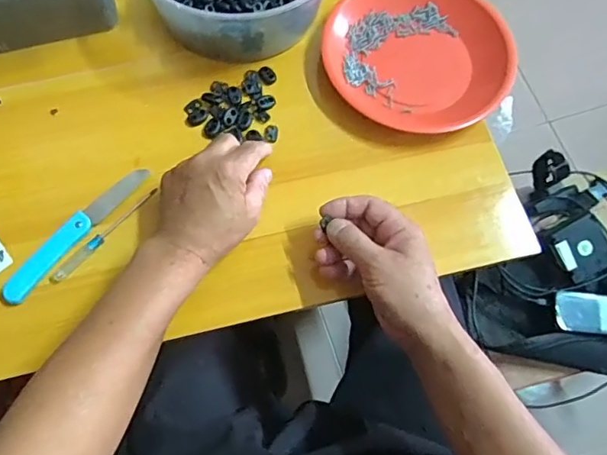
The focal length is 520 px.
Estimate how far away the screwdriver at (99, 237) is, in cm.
49.2
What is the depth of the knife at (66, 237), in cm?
49.2
